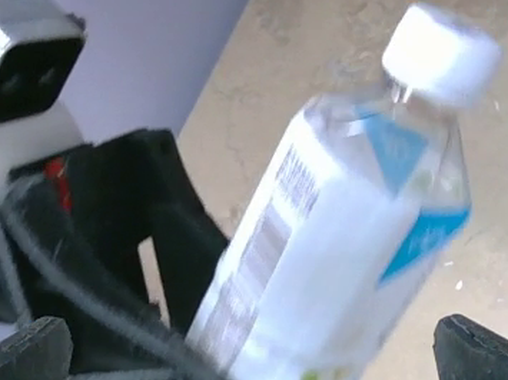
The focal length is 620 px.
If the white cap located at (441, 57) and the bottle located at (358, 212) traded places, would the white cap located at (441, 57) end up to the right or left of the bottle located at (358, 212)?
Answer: left
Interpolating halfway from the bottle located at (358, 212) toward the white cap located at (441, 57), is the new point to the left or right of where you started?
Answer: right
